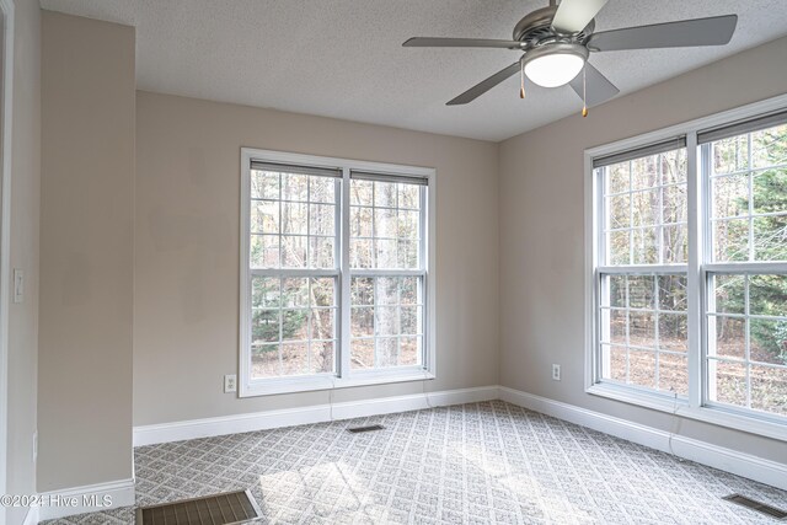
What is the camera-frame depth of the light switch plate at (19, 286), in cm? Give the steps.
Edges: (18, 269), (18, 303)
True size parallel to the image plane ~ 14.2 cm
Size in pixels = 303 - 269 = 34 px
Focal length ~ 520 px
Depth = focal length * true size / size in pixels = 520 * 14.2 / 34 = 217.2 cm
